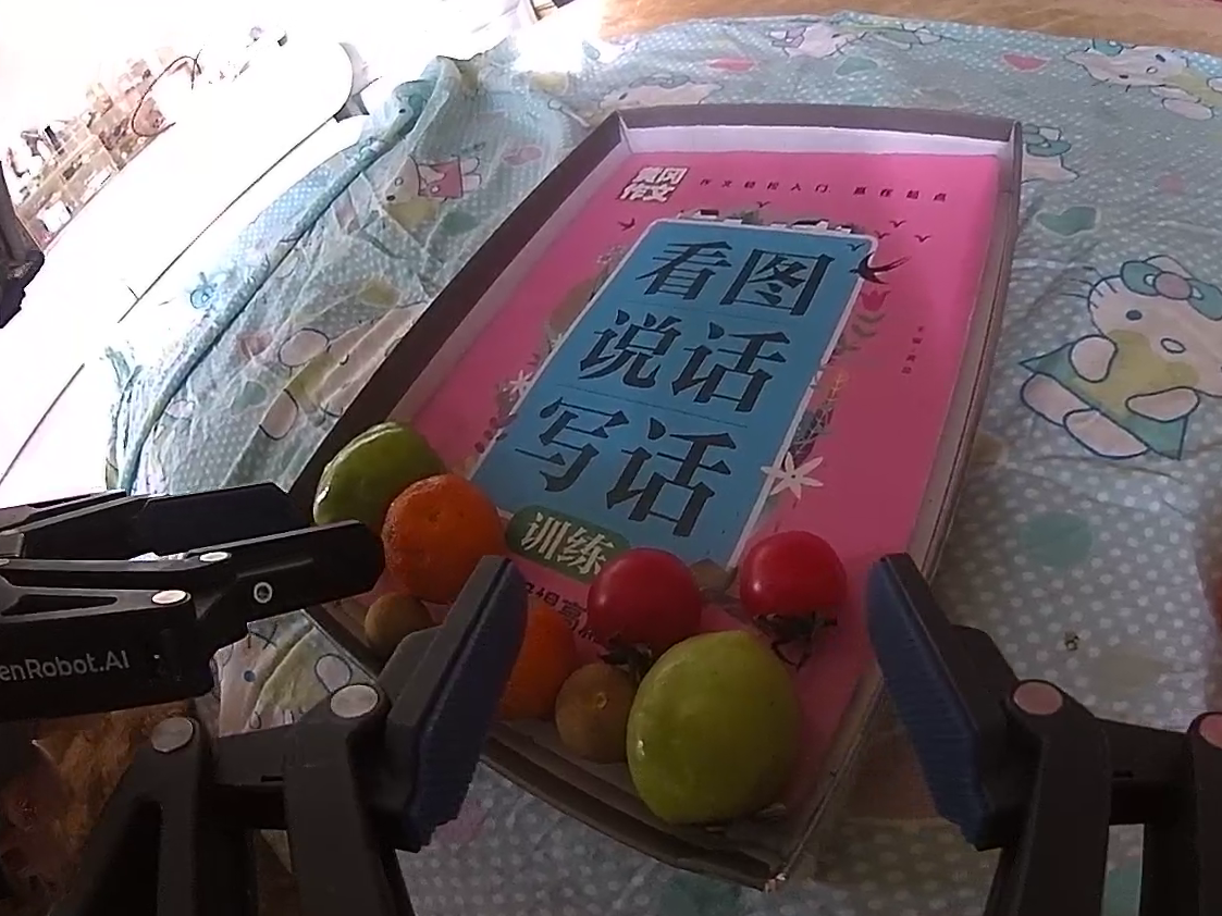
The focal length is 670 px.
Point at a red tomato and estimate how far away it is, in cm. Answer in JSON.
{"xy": [644, 596], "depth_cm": 17.0}
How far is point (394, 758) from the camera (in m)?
0.067
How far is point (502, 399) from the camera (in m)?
0.270
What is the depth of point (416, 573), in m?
0.190
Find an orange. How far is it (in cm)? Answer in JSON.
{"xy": [439, 528], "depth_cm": 19.4}
